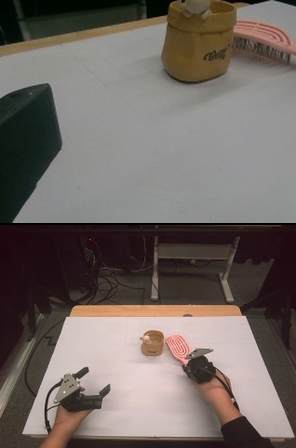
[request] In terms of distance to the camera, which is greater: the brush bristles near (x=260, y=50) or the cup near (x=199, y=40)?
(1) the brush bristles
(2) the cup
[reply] 1
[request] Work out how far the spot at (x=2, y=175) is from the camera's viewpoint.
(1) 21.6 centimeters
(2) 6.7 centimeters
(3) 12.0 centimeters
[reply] 2
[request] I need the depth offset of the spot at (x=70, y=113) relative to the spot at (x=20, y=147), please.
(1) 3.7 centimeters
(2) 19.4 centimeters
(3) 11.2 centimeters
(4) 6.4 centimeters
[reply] 2
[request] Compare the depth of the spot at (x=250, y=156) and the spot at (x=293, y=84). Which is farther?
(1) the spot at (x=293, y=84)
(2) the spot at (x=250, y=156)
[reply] 1
